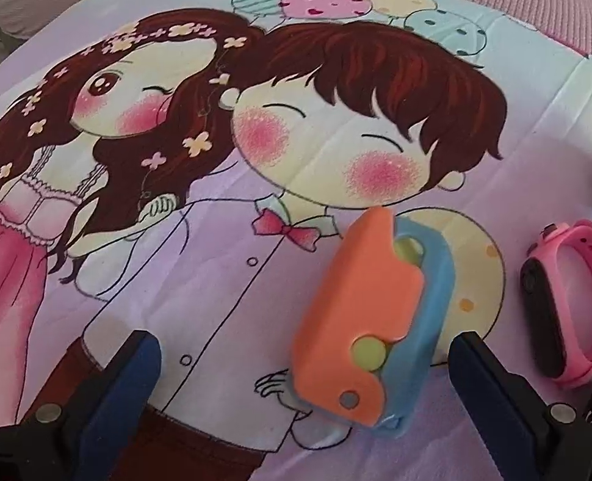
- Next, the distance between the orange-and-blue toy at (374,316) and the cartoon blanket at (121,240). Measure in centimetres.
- I'd say 10.4 cm.
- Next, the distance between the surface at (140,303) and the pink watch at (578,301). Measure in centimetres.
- I'd say 17.4 cm.
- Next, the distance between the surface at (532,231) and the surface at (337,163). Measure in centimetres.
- I'd say 8.9 cm.
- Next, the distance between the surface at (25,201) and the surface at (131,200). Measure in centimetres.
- I'd say 6.7 cm.
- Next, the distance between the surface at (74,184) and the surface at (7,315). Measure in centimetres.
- I'd say 7.0 cm.
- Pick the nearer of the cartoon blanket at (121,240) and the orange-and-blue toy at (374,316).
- It's the orange-and-blue toy.
